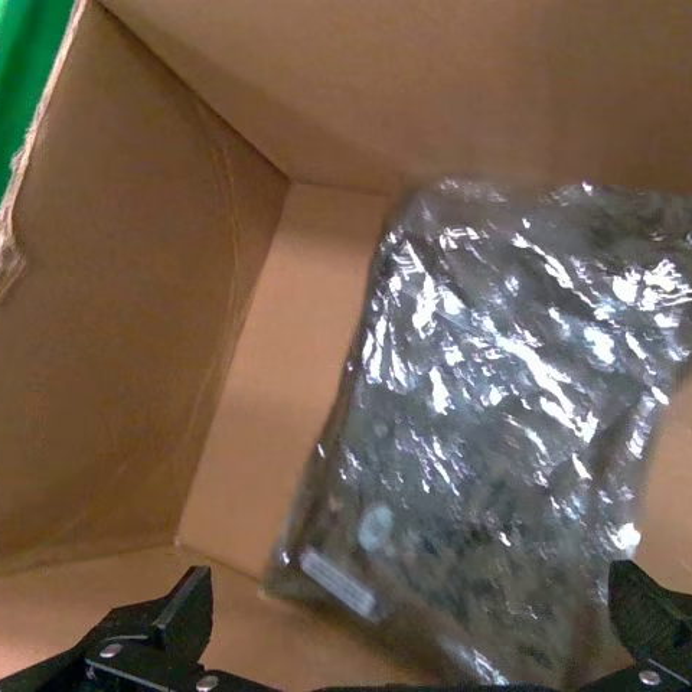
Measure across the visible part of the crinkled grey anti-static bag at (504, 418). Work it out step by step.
Actual size ≈ 22.6 cm
Endpoints: (422, 655), (587, 184)
Apparent size = √((587 − 422)² + (655 − 184)²) = 499 px
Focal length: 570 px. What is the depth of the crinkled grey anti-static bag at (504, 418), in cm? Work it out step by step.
Distance = focal length × actual size / apparent size = 570 × 22.6 / 499 = 25.8 cm
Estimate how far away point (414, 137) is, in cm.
25.0
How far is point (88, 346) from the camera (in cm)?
25.2
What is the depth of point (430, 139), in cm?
24.7
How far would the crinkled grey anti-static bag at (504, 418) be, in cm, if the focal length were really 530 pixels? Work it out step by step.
Distance = focal length × actual size / apparent size = 530 × 22.6 / 499 = 24.0 cm
